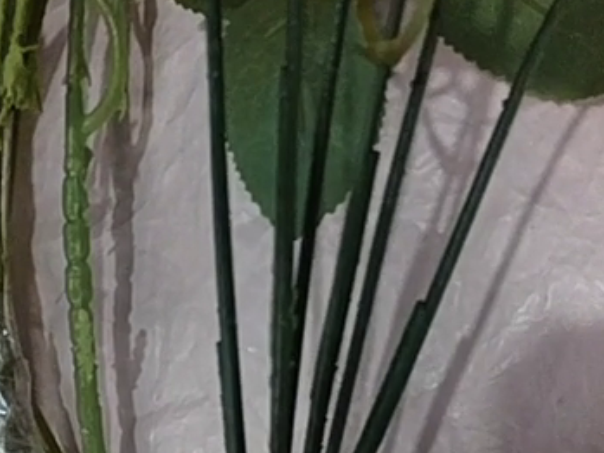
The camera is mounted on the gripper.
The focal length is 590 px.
Q: Camera distance of the point at (x=481, y=305)?
(A) 2.3 inches (B) 3.8 inches (C) 1.4 inches (D) 0.8 inches
A: (B)
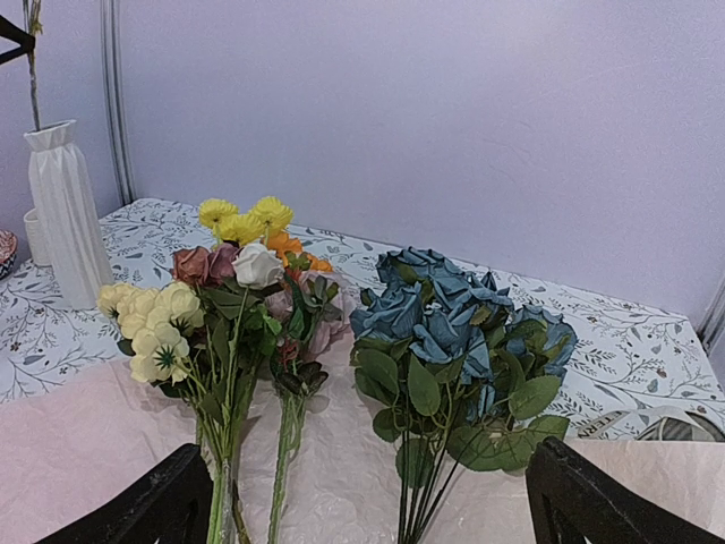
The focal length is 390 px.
Q: Camera distance of the point at (x=246, y=393)?
(A) 7.6 inches (B) 12.3 inches
A: (B)
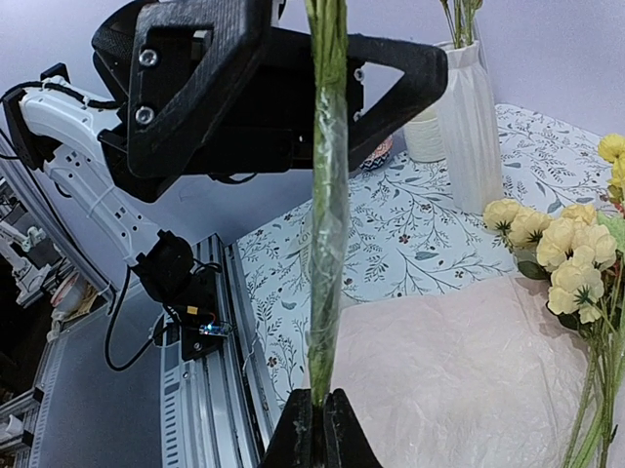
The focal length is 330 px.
Q: Camera distance of the point at (x=513, y=394)?
(A) 15.2 inches (B) 9.6 inches (C) 23.9 inches (D) 37.6 inches
A: (B)
